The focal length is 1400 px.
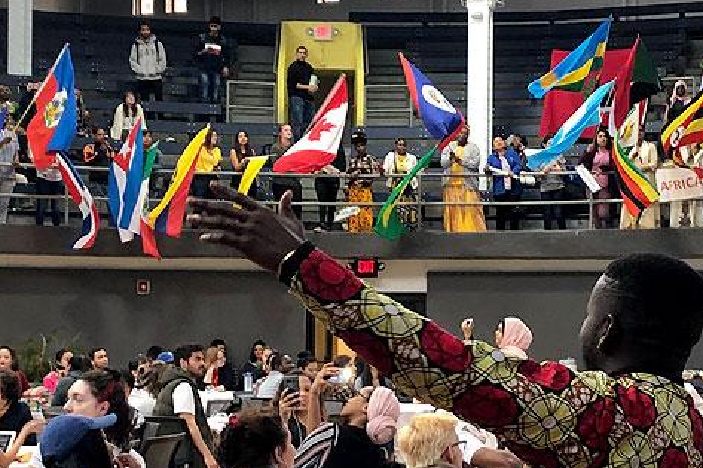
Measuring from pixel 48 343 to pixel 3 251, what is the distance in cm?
234

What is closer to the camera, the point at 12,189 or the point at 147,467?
the point at 147,467

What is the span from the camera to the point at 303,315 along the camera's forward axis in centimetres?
2096

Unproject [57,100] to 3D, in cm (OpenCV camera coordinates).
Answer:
(-301, -136, 1489)

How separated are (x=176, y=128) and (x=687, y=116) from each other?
30.9ft

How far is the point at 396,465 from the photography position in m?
6.74

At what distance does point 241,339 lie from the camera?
21.0 meters

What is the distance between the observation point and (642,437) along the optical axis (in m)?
1.85

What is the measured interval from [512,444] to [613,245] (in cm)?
1504

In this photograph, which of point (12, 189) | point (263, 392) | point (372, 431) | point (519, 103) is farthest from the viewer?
point (519, 103)

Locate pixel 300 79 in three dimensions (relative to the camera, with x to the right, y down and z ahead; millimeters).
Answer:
(-733, -2280, 21090)

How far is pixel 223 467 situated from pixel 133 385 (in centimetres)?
879

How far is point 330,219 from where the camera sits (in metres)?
19.0

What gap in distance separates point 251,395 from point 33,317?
8512 mm

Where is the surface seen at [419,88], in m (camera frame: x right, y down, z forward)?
(0.72, -1.52, 14.79)

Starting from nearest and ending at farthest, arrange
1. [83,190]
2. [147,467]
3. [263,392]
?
[147,467] < [263,392] < [83,190]

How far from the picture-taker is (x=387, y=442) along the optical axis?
23.2ft

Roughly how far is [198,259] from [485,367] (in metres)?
17.9

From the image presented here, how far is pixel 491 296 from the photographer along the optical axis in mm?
19046

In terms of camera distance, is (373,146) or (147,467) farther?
(373,146)

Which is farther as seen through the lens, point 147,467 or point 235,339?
point 235,339

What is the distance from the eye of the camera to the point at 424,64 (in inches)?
915

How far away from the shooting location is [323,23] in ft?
78.0
